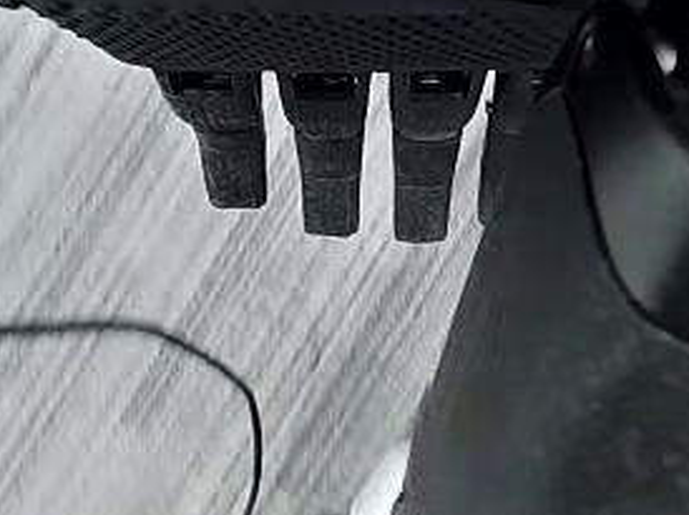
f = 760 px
The range from the camera to the surface at 504,365 is 6.4 centimetres.
Between the surface at 521,6 and the surface at 111,435, the one that comes first in depth is the surface at 521,6.
Of the two, the surface at 310,360 and the surface at 292,23, the one nearest the camera is the surface at 292,23.
From the viewpoint of this photo, the surface at 227,124 is 14.7 centimetres away.
In camera coordinates, the surface at 380,272 has a depth of 60.2 centimetres.
As the crow flies, the surface at 310,360 to the surface at 380,272 is 8.9 centimetres.
